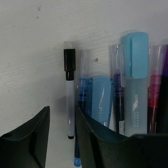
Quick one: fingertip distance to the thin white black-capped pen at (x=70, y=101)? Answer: 1.1cm.
